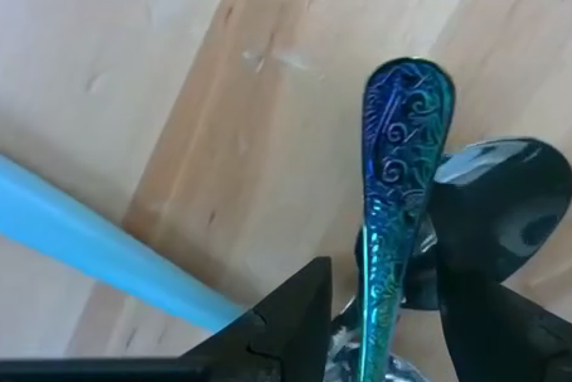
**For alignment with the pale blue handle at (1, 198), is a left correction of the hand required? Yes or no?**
Yes

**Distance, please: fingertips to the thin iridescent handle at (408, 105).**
Around 4.7 centimetres to the thin iridescent handle at (408, 105).

